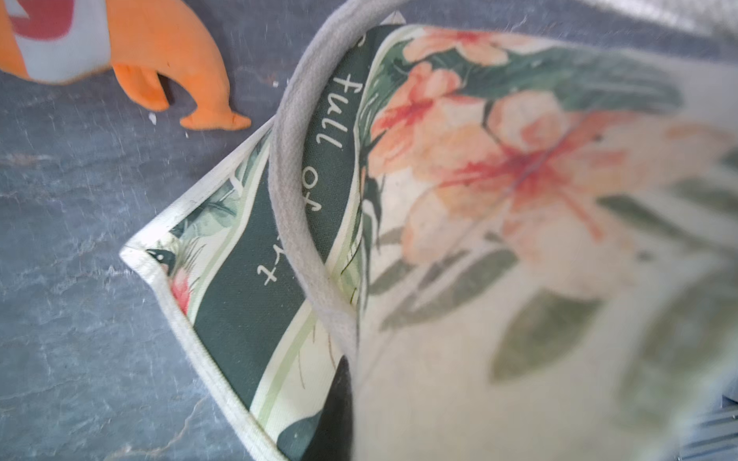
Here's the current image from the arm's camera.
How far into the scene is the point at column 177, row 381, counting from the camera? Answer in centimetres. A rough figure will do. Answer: about 28 cm
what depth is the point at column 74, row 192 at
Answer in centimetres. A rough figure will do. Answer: about 25 cm
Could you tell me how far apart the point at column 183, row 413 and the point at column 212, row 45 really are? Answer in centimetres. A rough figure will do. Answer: about 35 cm
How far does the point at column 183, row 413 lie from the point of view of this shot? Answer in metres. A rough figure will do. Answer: about 0.28 m
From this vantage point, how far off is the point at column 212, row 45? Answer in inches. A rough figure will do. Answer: about 10 in
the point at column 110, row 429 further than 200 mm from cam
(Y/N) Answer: Y
